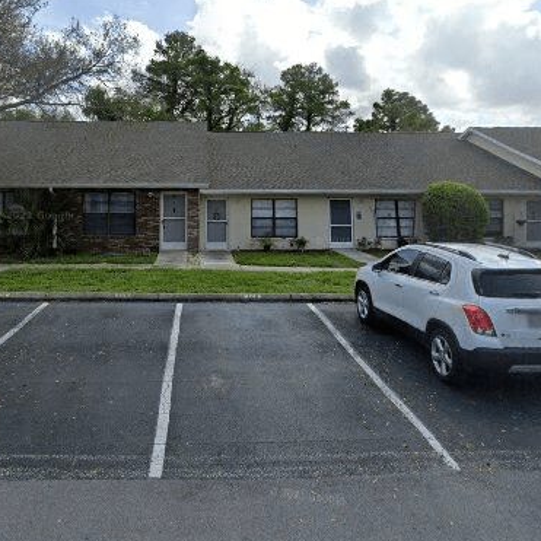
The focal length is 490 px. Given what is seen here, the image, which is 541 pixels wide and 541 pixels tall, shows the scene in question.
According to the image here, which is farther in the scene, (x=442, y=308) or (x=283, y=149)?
(x=283, y=149)

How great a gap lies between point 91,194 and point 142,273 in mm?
5692

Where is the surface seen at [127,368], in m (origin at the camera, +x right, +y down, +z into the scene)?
(-2.06, 1.36, 7.05)

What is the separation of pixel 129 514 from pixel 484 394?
4709mm

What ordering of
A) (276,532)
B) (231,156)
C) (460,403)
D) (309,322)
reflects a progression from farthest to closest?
(231,156), (309,322), (460,403), (276,532)

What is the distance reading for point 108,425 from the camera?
5.45 metres

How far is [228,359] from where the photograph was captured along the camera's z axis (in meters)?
7.64

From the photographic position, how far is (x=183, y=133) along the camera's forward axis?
70.1 ft

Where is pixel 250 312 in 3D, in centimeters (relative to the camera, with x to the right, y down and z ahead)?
(-46, 81, 1025)

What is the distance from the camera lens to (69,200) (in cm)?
1679

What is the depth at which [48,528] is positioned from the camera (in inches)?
150

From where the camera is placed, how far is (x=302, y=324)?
955cm

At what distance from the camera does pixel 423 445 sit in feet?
18.0

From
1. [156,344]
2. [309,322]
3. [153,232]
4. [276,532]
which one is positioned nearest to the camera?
[276,532]

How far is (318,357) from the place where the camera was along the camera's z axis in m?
7.85

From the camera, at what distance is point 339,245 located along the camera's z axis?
19567 mm

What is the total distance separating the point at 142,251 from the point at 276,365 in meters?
11.3

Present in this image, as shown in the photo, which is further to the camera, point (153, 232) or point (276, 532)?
point (153, 232)

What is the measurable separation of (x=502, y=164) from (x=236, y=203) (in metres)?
12.3

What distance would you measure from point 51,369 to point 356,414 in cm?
412

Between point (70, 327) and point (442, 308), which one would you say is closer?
point (442, 308)

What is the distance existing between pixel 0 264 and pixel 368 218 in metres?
13.4

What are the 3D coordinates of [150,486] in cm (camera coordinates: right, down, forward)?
(-106, 184, 446)
